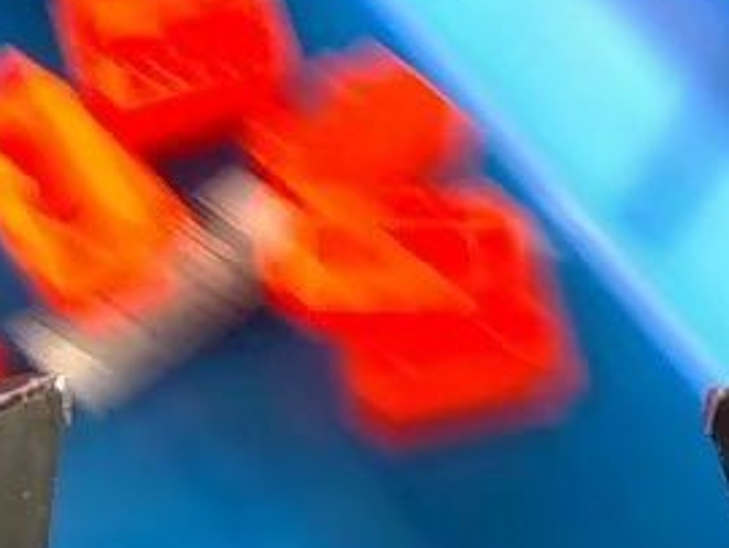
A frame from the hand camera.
Under 8 in from the camera, the spot at 22,479?
yes
Give the depth of the pale cylinder @ 136,322 relative to the camera. Round it. Reply in plain English.
In this image, the depth of the pale cylinder @ 136,322 is roughly 6 in.
Where along the depth axis is the spot at 311,171, counting from the camera? Round it. Reply in plain English.
The spot at 311,171 appears at a camera distance of 7 in.
So how far is the spot at 492,306 from the pale cylinder @ 136,322? Round it. Reply in plain English.
From the spot at 492,306 to the pale cylinder @ 136,322 it is 2 in.
